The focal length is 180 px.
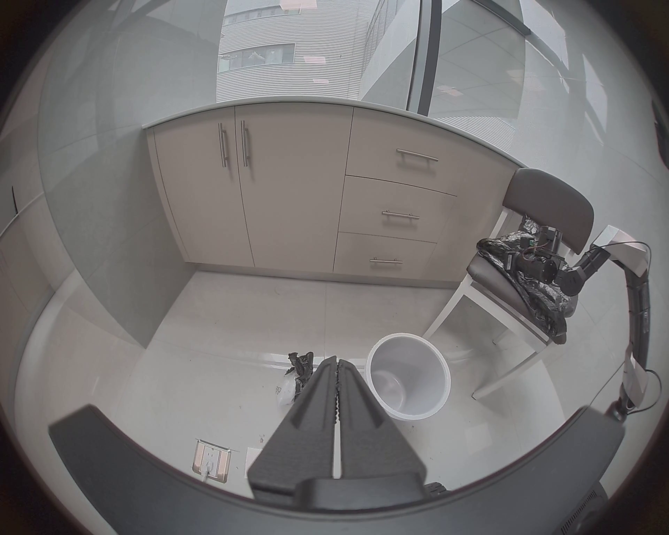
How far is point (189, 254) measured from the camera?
2.490 feet

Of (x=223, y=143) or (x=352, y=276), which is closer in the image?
(x=223, y=143)

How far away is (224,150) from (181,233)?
0.463 metres

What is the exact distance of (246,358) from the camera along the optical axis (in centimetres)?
59.6

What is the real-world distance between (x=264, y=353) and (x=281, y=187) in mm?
616

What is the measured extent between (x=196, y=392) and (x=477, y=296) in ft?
3.186

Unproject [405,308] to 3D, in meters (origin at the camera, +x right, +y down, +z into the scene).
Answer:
(0.361, 0.205, 0.877)

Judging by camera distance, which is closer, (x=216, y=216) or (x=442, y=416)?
(x=442, y=416)

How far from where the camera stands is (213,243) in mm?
731

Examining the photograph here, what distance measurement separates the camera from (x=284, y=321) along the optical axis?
0.748m

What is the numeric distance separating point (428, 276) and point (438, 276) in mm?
67

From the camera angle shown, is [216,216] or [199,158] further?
[216,216]

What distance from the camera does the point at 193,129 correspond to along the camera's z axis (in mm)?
419

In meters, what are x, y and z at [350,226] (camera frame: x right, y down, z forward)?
(0.063, -0.163, 0.696)

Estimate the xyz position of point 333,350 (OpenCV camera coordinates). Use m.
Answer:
(-0.005, 0.324, 0.669)

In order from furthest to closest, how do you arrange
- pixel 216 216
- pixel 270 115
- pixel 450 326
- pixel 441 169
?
pixel 450 326
pixel 216 216
pixel 441 169
pixel 270 115

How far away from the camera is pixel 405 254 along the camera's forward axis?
786mm

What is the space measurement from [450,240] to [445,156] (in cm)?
37.7

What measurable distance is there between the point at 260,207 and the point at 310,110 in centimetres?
38.1

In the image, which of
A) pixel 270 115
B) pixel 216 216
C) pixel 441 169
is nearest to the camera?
pixel 270 115

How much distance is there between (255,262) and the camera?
80.6 cm

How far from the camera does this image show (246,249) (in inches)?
29.90

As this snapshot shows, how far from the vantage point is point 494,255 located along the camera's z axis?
424 mm
